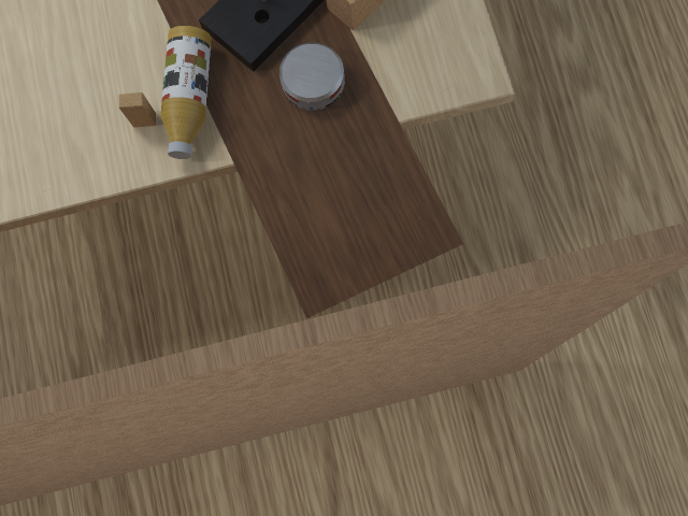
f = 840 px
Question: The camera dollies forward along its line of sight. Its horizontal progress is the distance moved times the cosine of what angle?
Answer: Approx. 76 deg

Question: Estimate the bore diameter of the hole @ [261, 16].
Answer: Approx. 0.8 inches

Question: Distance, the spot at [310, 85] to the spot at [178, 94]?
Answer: Approx. 6.6 inches

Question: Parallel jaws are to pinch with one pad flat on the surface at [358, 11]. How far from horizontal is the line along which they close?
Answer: Approx. 0 deg

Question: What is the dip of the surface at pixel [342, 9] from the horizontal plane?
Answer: Approx. 90 deg

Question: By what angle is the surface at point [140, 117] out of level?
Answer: Approx. 90 deg

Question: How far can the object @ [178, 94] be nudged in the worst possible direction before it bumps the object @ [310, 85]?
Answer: Approx. 3.7 inches

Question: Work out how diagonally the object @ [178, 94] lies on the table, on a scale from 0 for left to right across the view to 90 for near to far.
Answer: Approx. 88 deg

